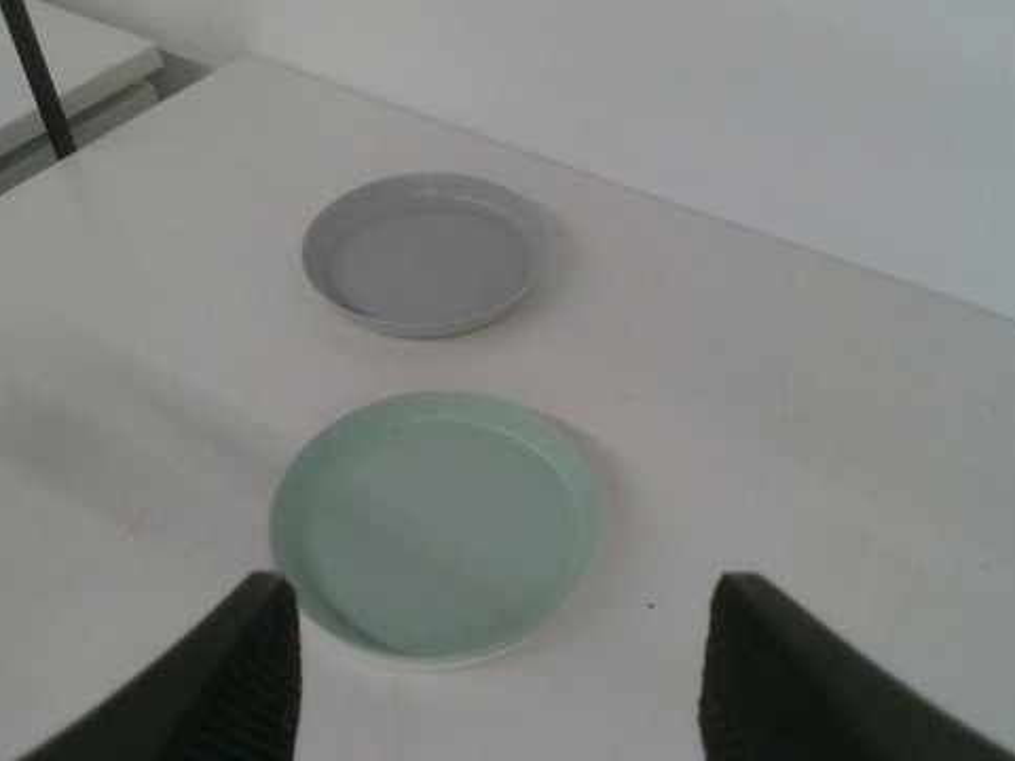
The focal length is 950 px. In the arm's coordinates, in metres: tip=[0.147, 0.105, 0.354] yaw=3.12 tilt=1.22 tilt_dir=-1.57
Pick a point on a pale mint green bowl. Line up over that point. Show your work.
Pale mint green bowl: pixel (436, 525)
Spot straight below the gripper: below the picture
Offset right in the picture ≈ -0.035 m
Offset up in the picture ≈ 0.292 m
Picture right, in the arm's axes = (cos(yaw), sin(yaw)) = (cos(3.12), sin(3.12)) = (-1.000, 0.022)
Picture up, in the arm's axes = (-sin(yaw), cos(yaw)) = (-0.022, -1.000)
Move = offset right × picture right + offset up × picture up = -0.035 × (-1.000, 0.022) + 0.292 × (-0.022, -1.000) = (0.029, -0.293) m
Goal = tip + move = (0.147, 0.105) + (0.029, -0.293) = (0.176, -0.188) m
Length of the move = √(0.029² + (-0.293)²) = 0.294 m
Lined up already (within 0.02 m)? 0.294 ≥ 0.02, so no
